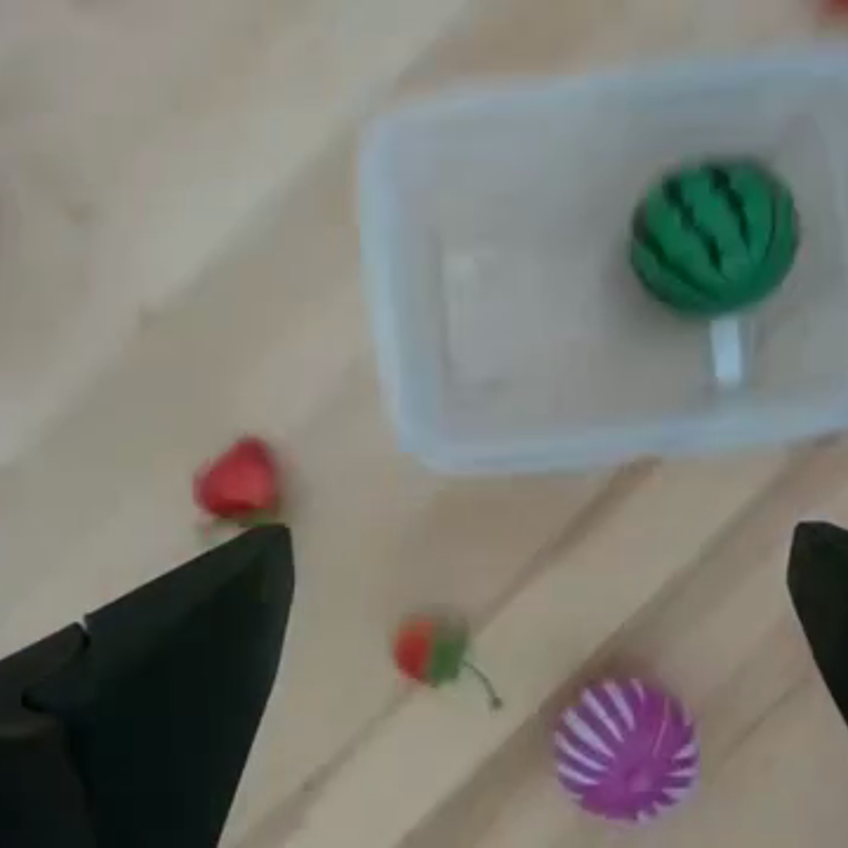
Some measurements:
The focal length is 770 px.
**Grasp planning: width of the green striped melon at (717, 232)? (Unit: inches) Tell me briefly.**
The real-world width of the green striped melon at (717, 232) is close to 2.3 inches.

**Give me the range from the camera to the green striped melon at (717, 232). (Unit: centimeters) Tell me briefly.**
The distance between the lens and the green striped melon at (717, 232) is 26.9 centimeters.

